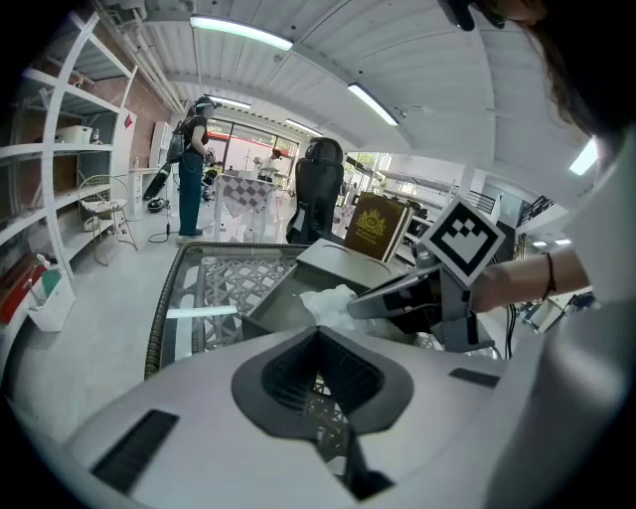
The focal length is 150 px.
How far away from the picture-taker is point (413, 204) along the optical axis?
3.305 m

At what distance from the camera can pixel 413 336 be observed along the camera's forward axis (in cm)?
22.1

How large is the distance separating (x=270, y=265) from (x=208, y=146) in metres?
5.763

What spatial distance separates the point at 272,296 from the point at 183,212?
190.3cm

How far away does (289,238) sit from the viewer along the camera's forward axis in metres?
1.182

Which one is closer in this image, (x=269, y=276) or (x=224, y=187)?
(x=269, y=276)

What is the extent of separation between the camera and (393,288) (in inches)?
5.95

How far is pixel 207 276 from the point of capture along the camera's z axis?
237 millimetres

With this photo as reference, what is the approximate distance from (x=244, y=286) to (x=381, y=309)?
22.6cm

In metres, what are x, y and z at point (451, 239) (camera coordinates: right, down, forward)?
(0.118, -0.012, 0.104)

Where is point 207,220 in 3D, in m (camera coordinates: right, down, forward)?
(-1.773, -0.540, 2.088)

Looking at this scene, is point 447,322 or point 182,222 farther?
point 182,222

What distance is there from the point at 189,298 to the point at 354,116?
4201mm

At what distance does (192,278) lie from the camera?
0.711 ft

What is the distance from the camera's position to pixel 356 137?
375.8cm

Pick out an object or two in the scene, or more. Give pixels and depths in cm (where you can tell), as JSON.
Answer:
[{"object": "person", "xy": [189, 165]}, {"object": "paper", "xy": [327, 303], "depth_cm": 19.2}, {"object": "box", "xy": [277, 299]}]

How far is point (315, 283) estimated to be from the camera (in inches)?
11.19

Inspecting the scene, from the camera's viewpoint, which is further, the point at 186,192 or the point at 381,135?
the point at 381,135
